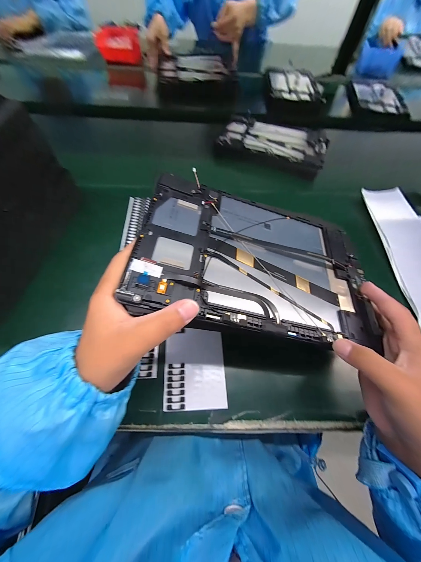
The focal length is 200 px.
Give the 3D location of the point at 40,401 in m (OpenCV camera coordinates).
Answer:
(-0.102, 0.073, 0.123)

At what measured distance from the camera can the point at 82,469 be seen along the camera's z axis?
5.58 inches

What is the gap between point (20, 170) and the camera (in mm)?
253

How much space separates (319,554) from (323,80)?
1.167m

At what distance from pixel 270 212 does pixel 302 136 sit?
1.303 feet

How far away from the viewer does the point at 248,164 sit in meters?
0.464

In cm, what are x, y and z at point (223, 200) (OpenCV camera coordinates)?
(1.4, -8.8, 22.3)

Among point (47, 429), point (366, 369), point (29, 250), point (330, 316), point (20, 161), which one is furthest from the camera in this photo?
point (29, 250)

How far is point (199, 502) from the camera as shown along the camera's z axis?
0.637ft

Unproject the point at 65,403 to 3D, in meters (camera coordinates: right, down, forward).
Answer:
(-0.089, 0.076, 0.125)

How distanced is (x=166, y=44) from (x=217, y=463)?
1.042m

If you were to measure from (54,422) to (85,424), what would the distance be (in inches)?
0.70

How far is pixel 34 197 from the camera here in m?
0.277

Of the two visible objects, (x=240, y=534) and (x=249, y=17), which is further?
(x=249, y=17)

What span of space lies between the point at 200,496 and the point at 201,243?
246 millimetres

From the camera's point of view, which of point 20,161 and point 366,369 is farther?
point 20,161

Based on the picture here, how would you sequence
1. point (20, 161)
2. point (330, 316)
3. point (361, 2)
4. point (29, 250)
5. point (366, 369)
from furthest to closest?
point (361, 2)
point (29, 250)
point (20, 161)
point (330, 316)
point (366, 369)

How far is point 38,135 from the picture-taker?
0.908 feet

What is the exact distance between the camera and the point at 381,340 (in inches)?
7.60

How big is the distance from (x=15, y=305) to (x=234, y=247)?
30.2cm

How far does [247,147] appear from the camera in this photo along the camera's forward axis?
0.455m

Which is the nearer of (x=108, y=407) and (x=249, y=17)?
(x=108, y=407)

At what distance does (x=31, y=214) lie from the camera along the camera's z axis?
276 mm
